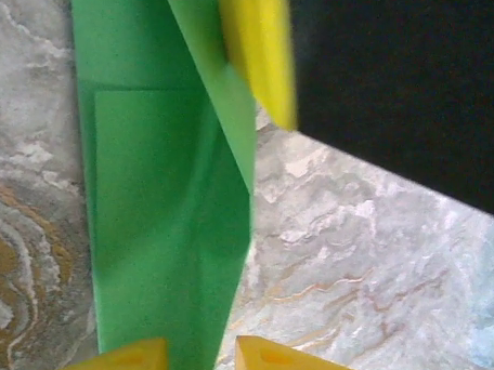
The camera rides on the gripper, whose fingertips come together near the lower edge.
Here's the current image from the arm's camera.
Question: What vertical correction in the tool frame aligns the tool tip with the green sheet near (168,189)?
Answer: up: 3 cm

Question: 5 cm forward along the gripper axis — would that still leave it short of the green sheet near (168,189)? Write 1 for yes and 0 for no.
Answer: 0

